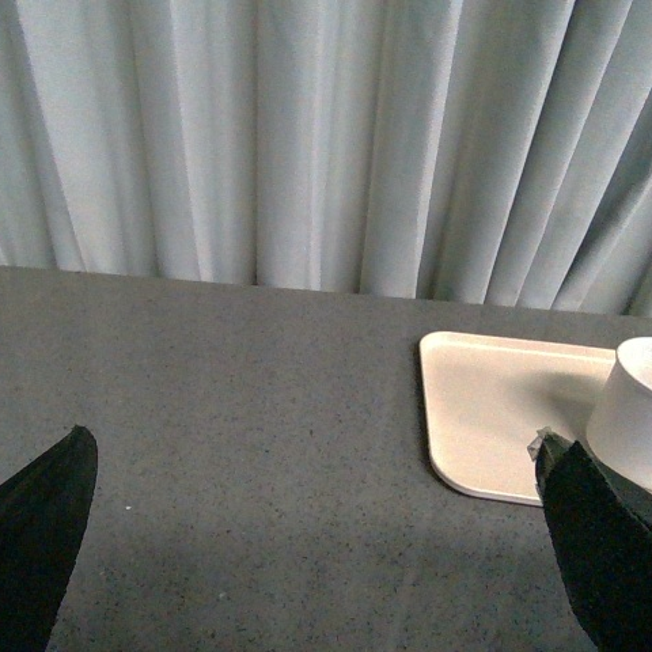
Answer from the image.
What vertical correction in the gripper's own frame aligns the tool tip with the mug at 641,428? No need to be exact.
Down: 7 in.

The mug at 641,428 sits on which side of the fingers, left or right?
Right.

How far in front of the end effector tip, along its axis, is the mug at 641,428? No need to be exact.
8 in.

